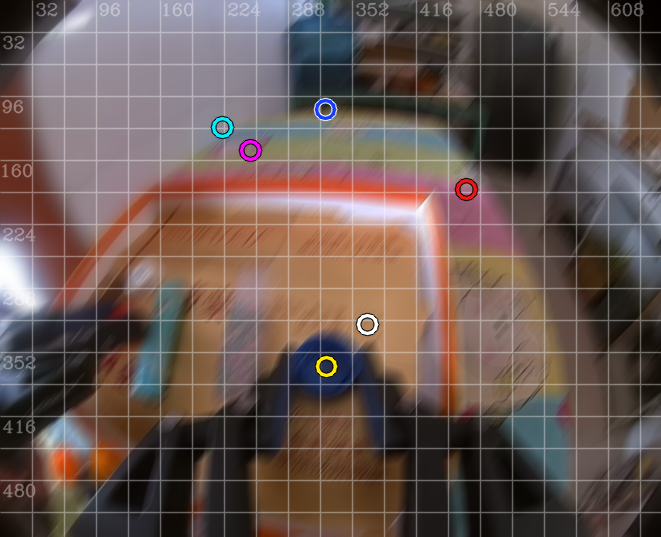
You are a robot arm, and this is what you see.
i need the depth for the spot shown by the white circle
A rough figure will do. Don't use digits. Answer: fourteen centimetres
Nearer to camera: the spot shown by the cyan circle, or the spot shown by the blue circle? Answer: the spot shown by the cyan circle
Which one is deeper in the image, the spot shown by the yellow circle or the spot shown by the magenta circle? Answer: the spot shown by the magenta circle
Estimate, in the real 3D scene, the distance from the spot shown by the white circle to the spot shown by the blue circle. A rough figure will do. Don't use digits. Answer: one hundred sixty-four centimetres
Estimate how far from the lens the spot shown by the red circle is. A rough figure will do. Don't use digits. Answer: twenty-six centimetres
